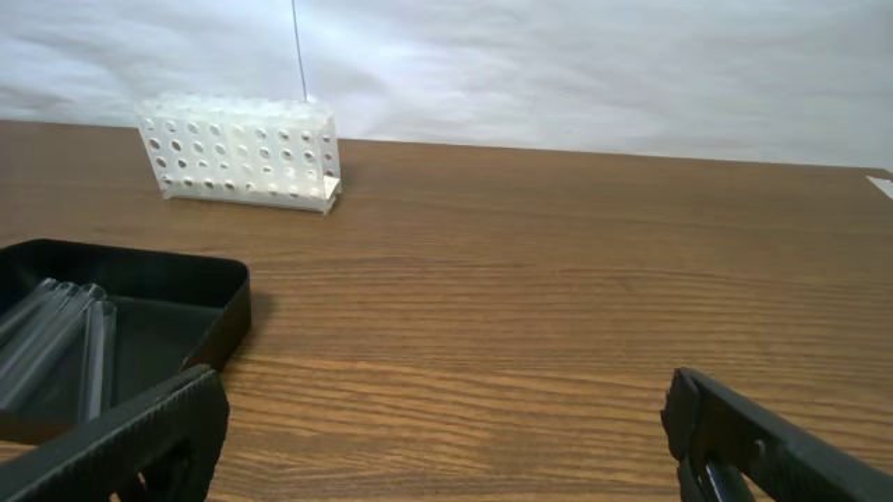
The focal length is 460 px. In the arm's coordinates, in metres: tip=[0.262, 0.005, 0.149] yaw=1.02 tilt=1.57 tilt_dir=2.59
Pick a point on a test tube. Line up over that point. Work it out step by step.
Test tube: pixel (94, 403)
Spot straight below the gripper: below the picture
Gap right in the picture ≈ -0.210 m
Gap up in the picture ≈ 0.093 m
Picture right, in the arm's axes = (cos(yaw), sin(yaw)) = (cos(1.02), sin(1.02)) = (0.523, 0.852)
Picture up, in the arm's axes = (-sin(yaw), cos(yaw)) = (-0.852, 0.523)
Move = gap right × picture right + gap up × picture up = -0.210 × (0.523, 0.852) + 0.093 × (-0.852, 0.523) = (-0.189, -0.130) m
Target = tip + move = (0.262, 0.005) + (-0.189, -0.130) = (0.073, -0.125) m
Distance to move = √((-0.189)² + (-0.130)²) = 0.229 m
Lined up before the move (within 0.02 m)? 0.229 ≥ 0.02, so no
